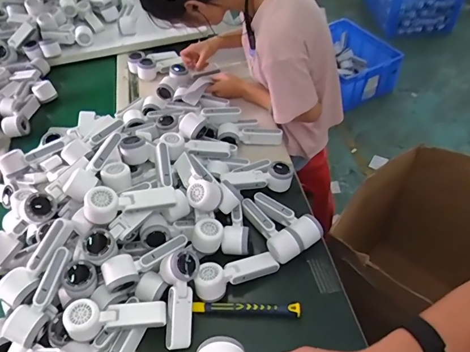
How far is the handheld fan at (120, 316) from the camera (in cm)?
66.6
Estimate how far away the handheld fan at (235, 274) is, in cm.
73.5
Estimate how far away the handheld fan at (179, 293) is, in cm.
69.3
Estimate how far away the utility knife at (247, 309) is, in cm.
70.9
